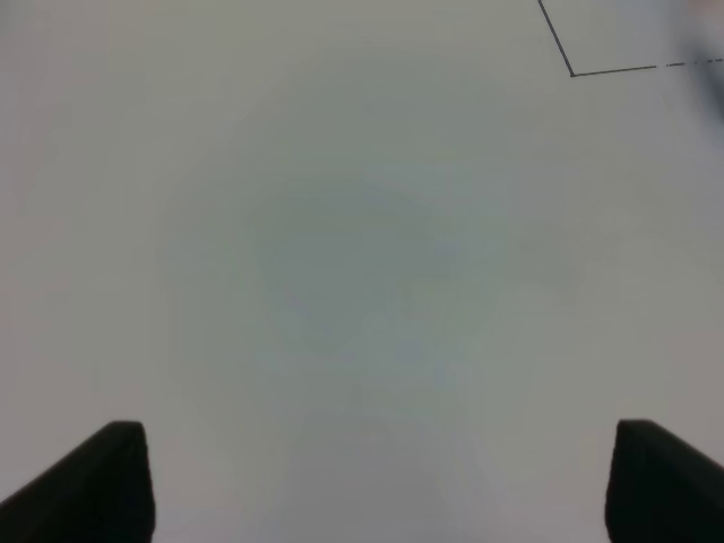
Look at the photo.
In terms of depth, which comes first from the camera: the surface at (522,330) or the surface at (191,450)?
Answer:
The surface at (191,450).
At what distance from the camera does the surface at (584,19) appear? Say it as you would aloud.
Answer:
Fifty-six centimetres.
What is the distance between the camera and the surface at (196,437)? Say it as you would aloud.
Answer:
Eleven centimetres.
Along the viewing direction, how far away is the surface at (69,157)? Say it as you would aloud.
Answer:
Forty-five centimetres.
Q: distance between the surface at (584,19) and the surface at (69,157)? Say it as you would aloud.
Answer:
Forty centimetres.
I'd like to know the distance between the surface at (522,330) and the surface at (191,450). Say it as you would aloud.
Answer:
Thirty-one centimetres.
